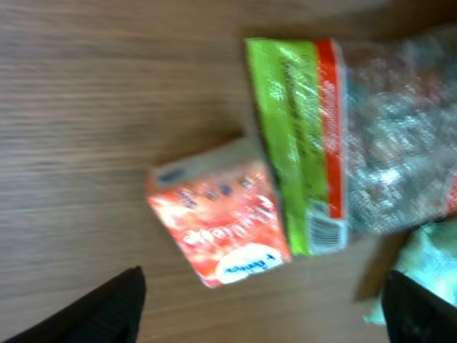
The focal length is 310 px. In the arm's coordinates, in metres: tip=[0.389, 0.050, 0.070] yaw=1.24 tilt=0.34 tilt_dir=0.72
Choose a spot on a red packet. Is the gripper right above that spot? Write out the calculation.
Red packet: at (210, 190)
Where the gripper would land: (226, 178)
Error right in the picture ~ -0.008 m
Error up in the picture ~ -0.005 m
Picture right, in the arm's axes = (cos(yaw), sin(yaw)) = (cos(1.24), sin(1.24)) = (0.325, 0.946)
Picture up, in the arm's axes = (-sin(yaw), cos(yaw)) = (-0.946, 0.325)
Move = error right * picture right + error up * picture up = -0.008 * (0.325, 0.946) + (-0.005) * (-0.946, 0.325) = (0.002, -0.009) m
Target = tip + move = (0.389, 0.050) + (0.002, -0.009) = (0.391, 0.041) m
Distance to move = sqrt(0.002**2 + (-0.009)**2) = 0.009 m
Lined up (within 0.02 m)? 0.009 < 0.02, so yes
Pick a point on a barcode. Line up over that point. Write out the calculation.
Barcode: at (327, 229)
Where the gripper would land: (226, 178)
Error right in the picture ~ 0.055 m
Error up in the picture ~ -0.046 m
Picture right, in the arm's axes = (cos(yaw), sin(yaw)) = (cos(1.24), sin(1.24)) = (0.325, 0.946)
Picture up, in the arm's axes = (-sin(yaw), cos(yaw)) = (-0.946, 0.325)
Move = error right * picture right + error up * picture up = 0.055 * (0.325, 0.946) + (-0.046) * (-0.946, 0.325) = (0.061, 0.037) m
Target = tip + move = (0.389, 0.050) + (0.061, 0.037) = (0.450, 0.087) m
Distance to move = sqrt(0.061**2 + 0.037**2) = 0.071 m
Already lined up (within 0.02 m)? 0.071 >= 0.02, so no
